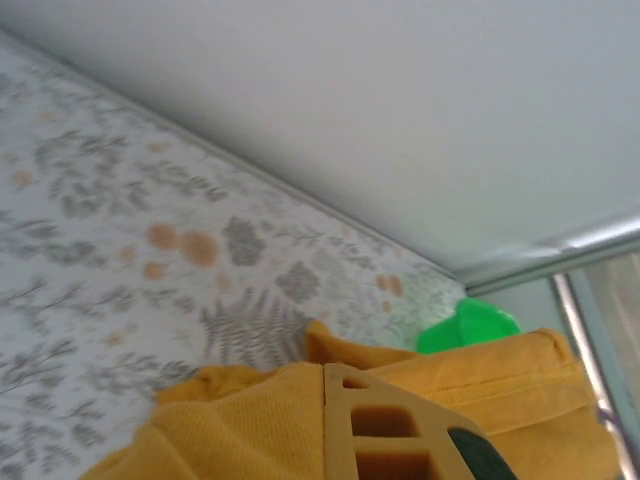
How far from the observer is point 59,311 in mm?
299

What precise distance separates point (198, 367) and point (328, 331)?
18.1 centimetres

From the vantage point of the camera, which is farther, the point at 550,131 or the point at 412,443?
the point at 550,131

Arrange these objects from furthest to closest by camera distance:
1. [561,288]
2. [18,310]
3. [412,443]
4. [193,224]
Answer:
1. [561,288]
2. [193,224]
3. [18,310]
4. [412,443]

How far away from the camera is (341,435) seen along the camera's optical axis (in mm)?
62

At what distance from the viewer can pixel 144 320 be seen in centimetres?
34.3

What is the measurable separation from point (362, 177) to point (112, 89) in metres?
0.34

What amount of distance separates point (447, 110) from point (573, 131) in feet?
0.60

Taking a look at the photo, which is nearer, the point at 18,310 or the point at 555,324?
the point at 18,310

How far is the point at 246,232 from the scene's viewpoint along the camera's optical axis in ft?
1.52

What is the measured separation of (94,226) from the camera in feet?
1.12

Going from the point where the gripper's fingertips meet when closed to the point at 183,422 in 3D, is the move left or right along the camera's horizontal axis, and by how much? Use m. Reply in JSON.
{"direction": "left", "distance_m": 0.024}

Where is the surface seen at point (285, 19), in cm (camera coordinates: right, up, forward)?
(-2.9, 21.2, 37.5)

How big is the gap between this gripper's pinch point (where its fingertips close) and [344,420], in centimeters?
2.8

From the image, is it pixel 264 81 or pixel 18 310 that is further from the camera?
pixel 264 81

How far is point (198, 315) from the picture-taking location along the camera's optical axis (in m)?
0.38

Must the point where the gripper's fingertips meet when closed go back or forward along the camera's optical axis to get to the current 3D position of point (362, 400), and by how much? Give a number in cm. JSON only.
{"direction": "back", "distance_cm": 2.0}

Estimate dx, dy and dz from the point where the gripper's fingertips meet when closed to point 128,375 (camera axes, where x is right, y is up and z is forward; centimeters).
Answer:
(-15.4, -7.5, 22.4)

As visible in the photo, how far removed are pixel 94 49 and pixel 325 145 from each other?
280mm

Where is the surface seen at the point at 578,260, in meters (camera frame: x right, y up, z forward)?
(0.507, -0.039, 0.752)

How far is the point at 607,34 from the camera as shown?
0.40 m

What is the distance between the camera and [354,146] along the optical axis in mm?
529

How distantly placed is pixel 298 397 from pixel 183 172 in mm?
396

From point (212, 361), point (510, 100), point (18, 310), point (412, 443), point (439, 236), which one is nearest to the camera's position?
point (412, 443)

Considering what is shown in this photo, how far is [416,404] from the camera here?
7.2cm

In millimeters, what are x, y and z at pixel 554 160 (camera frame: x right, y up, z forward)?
(347, 116, 566)

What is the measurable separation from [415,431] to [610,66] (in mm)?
526
